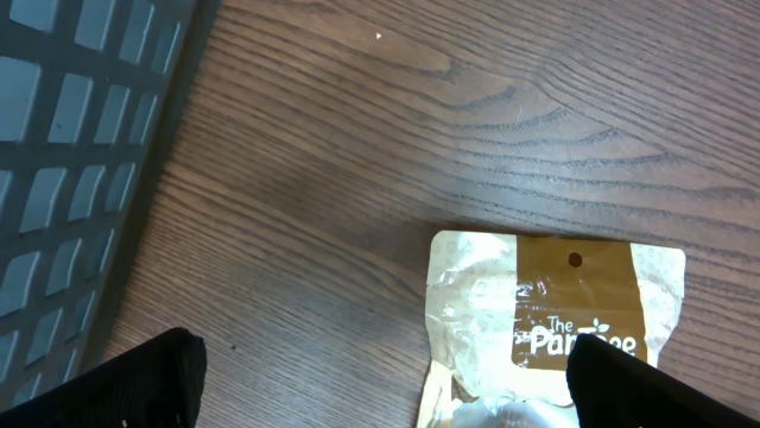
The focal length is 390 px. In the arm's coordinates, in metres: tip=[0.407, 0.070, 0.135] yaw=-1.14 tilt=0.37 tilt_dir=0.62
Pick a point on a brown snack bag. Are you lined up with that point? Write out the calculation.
Brown snack bag: pixel (526, 291)
Where the gripper would land: (396, 248)
Offset right in the picture ≈ 0.066 m
Offset up in the picture ≈ -0.012 m
Picture right, in the arm's axes = (cos(yaw), sin(yaw)) = (cos(-1.14), sin(-1.14)) = (0.418, -0.909)
Picture up, in the arm's axes = (-sin(yaw), cos(yaw)) = (0.909, 0.418)
Move = offset right * picture right + offset up * picture up = 0.066 * (0.418, -0.909) + (-0.012) * (0.909, 0.418) = (0.017, -0.065) m
New position = tip + move = (0.407, 0.070) + (0.017, -0.065) = (0.424, 0.005) m
Distance to move = sqrt(0.017^2 + (-0.065)^2) = 0.067 m
Lined up (within 0.02 m)? 0.067 >= 0.02, so no
